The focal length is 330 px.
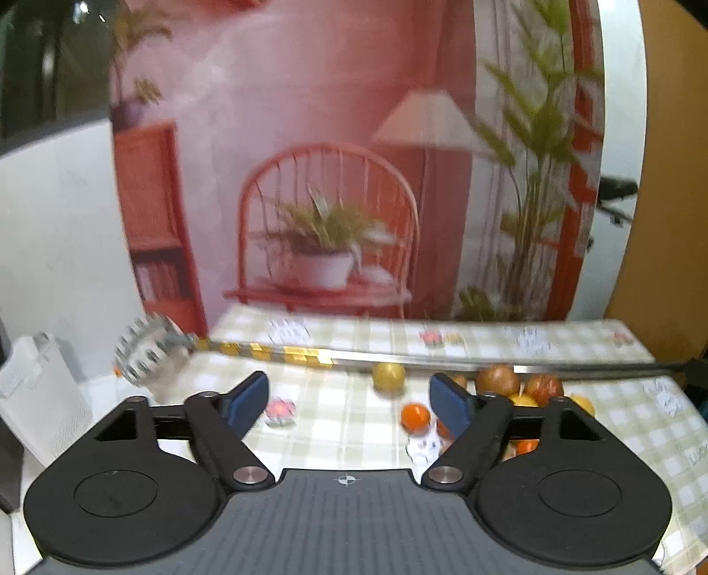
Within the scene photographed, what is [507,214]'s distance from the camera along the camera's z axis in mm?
663

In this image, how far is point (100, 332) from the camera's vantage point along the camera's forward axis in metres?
0.978

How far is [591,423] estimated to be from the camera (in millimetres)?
70

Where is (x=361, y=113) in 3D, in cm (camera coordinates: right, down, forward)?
(1.9, -35.7, 57.1)

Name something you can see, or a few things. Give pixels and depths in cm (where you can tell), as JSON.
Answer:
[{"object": "long metal rod", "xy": [443, 363], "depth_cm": 46.0}, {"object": "golden fruit", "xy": [388, 376], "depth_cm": 43.0}, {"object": "printed room backdrop", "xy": [310, 177], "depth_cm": 63.0}, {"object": "white bin", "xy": [40, 398]}, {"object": "checked tablecloth", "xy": [336, 425], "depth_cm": 39.5}]

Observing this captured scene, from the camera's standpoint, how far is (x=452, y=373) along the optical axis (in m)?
0.455

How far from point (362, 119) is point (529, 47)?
41.7cm

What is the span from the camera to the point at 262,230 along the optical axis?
2.249 ft

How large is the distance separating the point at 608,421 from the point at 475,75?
26.34 inches

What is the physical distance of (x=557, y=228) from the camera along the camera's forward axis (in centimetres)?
67.0

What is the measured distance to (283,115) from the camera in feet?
1.879

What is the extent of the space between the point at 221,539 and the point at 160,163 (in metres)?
0.781

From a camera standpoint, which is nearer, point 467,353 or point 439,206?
point 467,353

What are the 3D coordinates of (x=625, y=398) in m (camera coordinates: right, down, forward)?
(0.450, 0.166, 0.383)

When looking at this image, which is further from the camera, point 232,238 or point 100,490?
point 232,238

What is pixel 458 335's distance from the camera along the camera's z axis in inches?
22.31

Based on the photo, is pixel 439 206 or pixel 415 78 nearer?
pixel 415 78

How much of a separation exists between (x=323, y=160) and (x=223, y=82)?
28.3 cm
